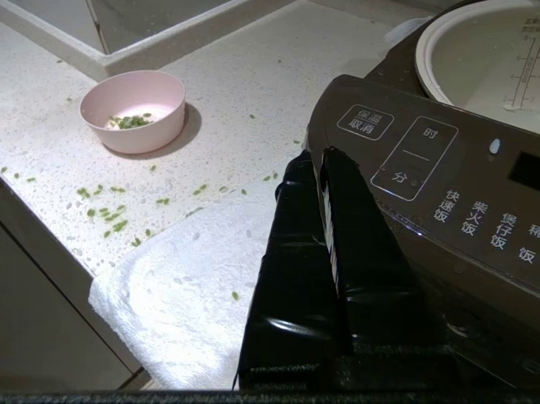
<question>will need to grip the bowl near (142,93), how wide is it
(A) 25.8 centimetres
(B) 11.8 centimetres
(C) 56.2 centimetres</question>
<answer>B</answer>
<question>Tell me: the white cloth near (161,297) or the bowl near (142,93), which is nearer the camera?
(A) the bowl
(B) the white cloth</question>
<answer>B</answer>
